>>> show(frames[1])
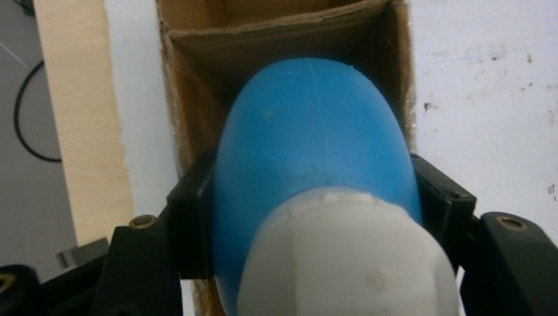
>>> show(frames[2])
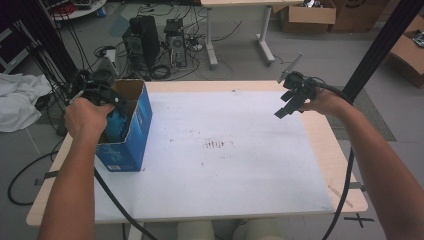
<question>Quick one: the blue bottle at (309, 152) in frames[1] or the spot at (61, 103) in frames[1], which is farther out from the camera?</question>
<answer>spot at (61, 103) in frames[1]</answer>
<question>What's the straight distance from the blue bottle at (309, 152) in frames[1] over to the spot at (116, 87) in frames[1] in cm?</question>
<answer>29.4</answer>
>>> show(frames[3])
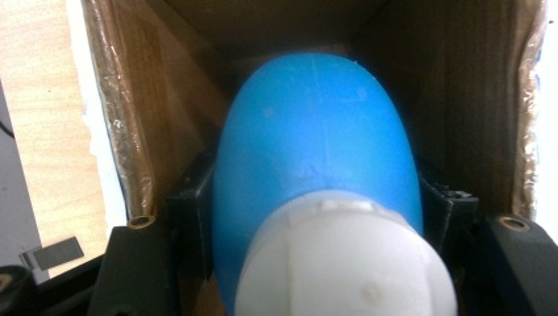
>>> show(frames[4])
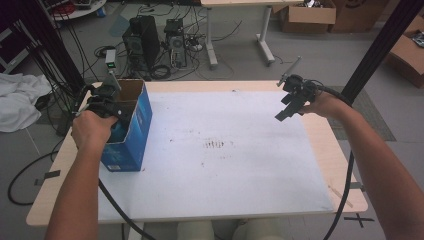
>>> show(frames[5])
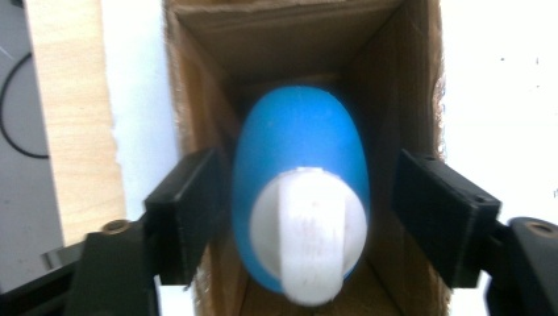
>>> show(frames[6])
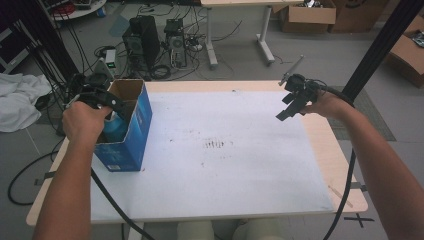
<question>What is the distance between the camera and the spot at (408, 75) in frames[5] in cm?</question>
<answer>12.1</answer>
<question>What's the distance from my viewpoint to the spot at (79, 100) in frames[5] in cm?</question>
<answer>29.4</answer>
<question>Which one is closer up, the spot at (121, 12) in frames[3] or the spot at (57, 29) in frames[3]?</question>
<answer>spot at (121, 12) in frames[3]</answer>
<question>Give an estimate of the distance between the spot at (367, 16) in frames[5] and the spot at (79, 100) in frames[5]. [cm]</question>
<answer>29.9</answer>
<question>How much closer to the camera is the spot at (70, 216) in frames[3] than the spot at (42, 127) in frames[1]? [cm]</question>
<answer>74.8</answer>
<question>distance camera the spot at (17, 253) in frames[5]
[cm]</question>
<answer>101.7</answer>
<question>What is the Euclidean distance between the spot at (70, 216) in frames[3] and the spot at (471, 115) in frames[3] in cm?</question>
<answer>32.0</answer>
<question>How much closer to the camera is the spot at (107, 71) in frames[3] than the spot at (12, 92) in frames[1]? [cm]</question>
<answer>94.9</answer>
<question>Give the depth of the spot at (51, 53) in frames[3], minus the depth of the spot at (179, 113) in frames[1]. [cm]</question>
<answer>12.6</answer>
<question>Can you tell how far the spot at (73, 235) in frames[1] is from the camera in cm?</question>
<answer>103.7</answer>
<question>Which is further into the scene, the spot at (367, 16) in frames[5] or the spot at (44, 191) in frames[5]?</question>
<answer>spot at (44, 191) in frames[5]</answer>
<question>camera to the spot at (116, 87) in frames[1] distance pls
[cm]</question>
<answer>29.7</answer>
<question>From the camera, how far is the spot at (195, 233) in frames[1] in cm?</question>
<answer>7.8</answer>
